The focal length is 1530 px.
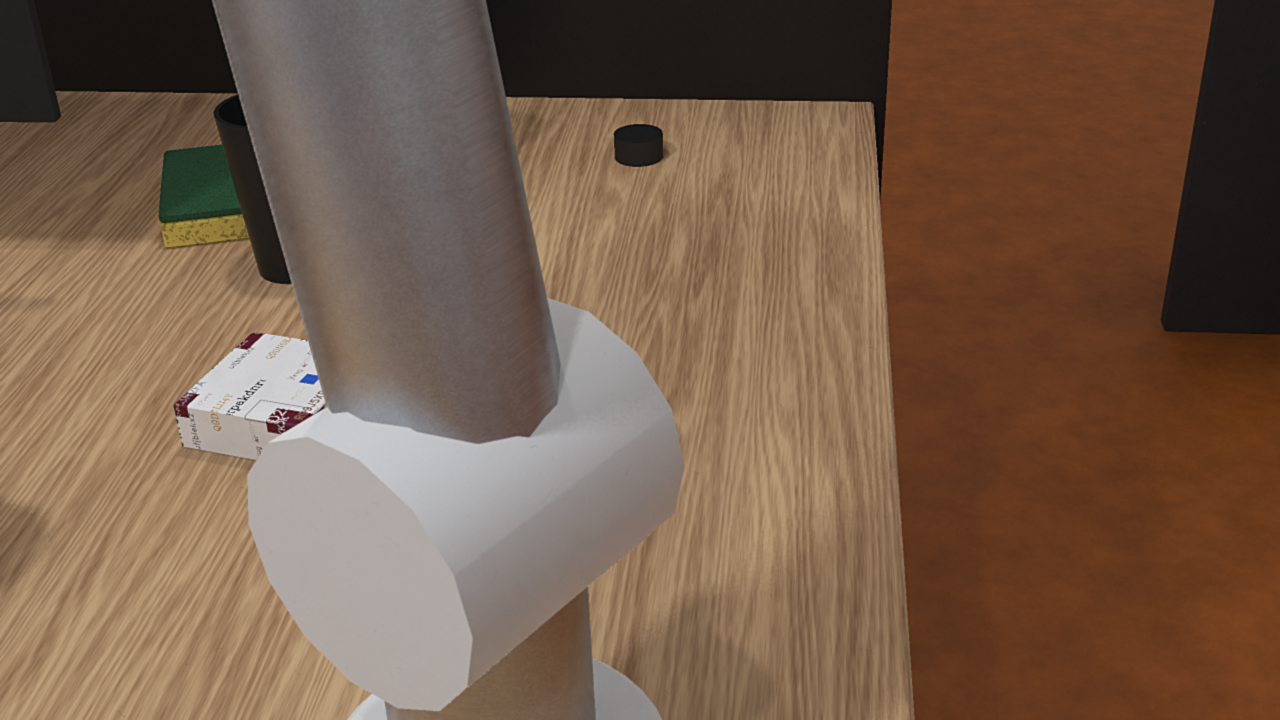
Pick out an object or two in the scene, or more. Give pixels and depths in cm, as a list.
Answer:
- box [251,397]: 80.6 cm
- cap [638,145]: 110.9 cm

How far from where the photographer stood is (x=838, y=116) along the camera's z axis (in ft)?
3.906

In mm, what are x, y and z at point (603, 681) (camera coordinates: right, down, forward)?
(-14, 127, 603)

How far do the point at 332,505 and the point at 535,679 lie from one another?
0.098 metres

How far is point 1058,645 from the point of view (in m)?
1.810

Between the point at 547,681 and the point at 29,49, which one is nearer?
the point at 547,681

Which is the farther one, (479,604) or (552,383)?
(552,383)

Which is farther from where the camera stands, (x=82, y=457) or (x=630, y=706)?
(x=82, y=457)

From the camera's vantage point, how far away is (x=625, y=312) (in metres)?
0.931

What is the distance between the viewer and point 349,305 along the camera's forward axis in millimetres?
445

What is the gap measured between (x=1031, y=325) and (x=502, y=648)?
2.105 m

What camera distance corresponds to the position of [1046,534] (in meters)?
1.993

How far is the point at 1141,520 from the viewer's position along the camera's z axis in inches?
79.25

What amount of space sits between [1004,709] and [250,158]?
1149 mm

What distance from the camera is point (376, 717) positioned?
590mm

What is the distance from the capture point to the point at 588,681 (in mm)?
541

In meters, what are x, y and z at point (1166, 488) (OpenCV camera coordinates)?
(0.713, 0.174, 2.072)

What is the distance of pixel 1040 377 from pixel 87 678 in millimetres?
1867
